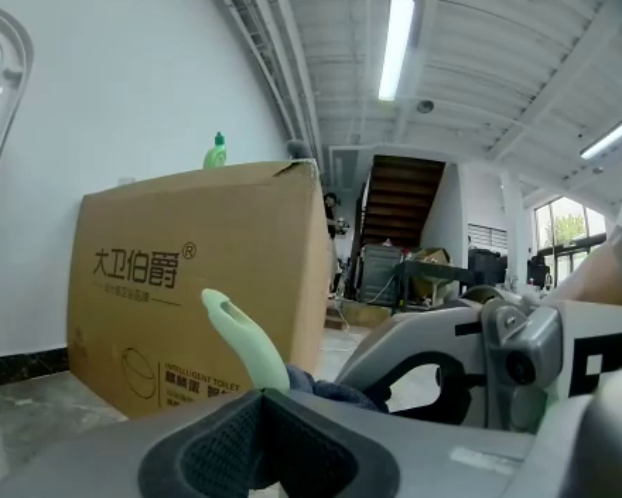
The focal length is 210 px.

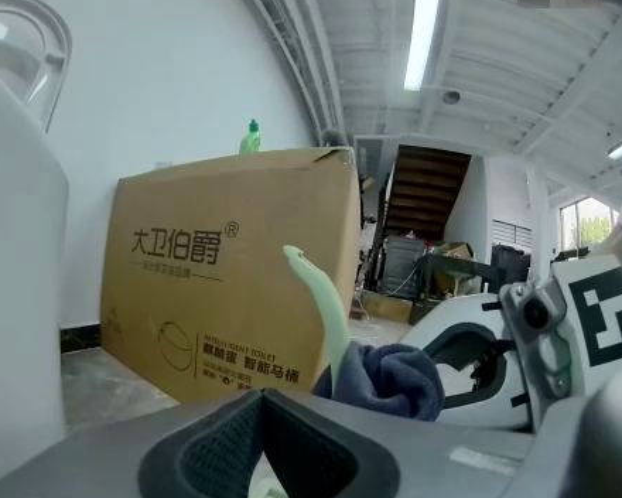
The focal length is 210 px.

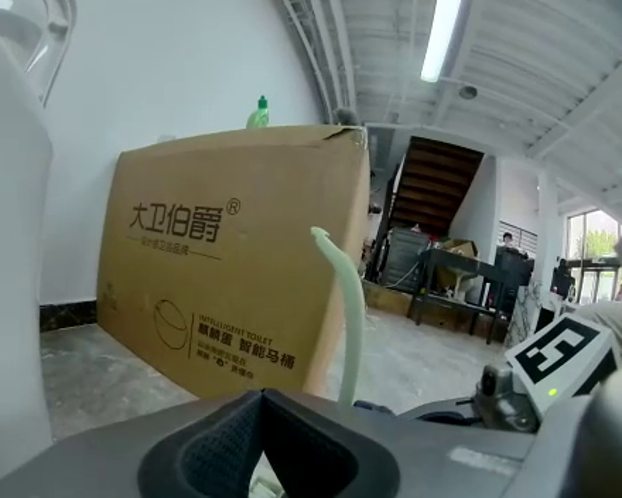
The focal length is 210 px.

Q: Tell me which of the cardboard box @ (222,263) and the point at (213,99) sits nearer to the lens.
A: The cardboard box @ (222,263).
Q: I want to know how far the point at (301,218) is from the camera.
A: 1.3 ft.
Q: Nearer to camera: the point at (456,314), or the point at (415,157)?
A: The point at (456,314).
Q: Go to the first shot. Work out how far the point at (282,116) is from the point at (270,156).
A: 2.5 ft.
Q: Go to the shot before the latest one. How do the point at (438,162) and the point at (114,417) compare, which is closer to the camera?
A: The point at (114,417).
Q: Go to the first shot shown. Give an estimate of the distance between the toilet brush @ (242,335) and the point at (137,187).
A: 1.9 ft.
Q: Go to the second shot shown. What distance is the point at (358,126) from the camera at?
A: 10.7 ft.
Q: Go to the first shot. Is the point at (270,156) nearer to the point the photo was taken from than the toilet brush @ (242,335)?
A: No.
